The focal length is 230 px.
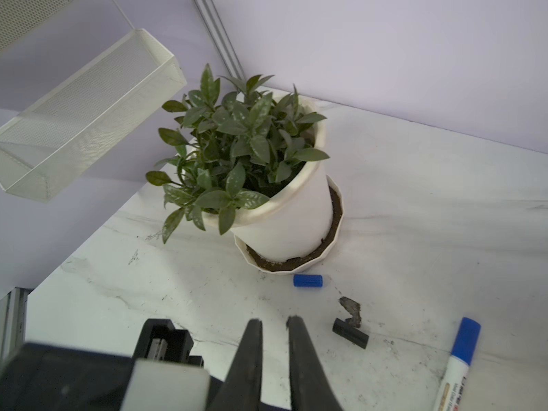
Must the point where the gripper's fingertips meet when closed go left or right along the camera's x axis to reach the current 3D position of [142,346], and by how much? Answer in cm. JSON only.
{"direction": "left", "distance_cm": 6.9}

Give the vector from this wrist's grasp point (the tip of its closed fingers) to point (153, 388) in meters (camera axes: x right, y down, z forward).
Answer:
(-0.028, -0.006, -0.039)

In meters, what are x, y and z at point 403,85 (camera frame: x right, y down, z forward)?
(0.189, -0.164, 0.331)

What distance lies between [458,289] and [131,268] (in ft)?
1.59

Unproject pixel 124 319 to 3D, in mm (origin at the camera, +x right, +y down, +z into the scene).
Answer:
(-238, 170, 370)

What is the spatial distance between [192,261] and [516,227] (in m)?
0.41

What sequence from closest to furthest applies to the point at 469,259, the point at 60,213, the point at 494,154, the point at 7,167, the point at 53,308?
the point at 469,259 → the point at 494,154 → the point at 7,167 → the point at 53,308 → the point at 60,213

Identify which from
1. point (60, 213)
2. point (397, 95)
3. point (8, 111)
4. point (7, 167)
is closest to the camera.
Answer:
point (397, 95)

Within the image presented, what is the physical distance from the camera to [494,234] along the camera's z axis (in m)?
0.24

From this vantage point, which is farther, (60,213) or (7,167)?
(60,213)

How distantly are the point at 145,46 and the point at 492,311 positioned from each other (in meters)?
0.65

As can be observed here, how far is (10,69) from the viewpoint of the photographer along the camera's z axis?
0.38m

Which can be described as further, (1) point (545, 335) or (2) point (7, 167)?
(2) point (7, 167)

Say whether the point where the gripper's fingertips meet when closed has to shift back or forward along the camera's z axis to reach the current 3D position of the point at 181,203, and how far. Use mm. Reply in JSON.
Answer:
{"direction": "forward", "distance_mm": 87}

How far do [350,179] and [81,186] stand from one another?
58.3cm

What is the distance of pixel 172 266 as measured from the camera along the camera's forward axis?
15.35 inches

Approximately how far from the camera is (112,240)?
49.3 cm

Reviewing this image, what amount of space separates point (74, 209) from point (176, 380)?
0.65 meters

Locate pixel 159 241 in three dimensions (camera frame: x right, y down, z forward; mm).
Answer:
(-215, 63, 434)

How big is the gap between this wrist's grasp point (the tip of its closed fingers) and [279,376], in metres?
0.20

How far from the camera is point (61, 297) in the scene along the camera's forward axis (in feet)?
1.51

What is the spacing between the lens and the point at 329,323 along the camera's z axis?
0.26 metres

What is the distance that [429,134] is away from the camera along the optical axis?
0.33m

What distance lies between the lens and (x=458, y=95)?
28.8cm

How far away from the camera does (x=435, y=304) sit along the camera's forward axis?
23.2 cm

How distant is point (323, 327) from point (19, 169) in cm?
54.5
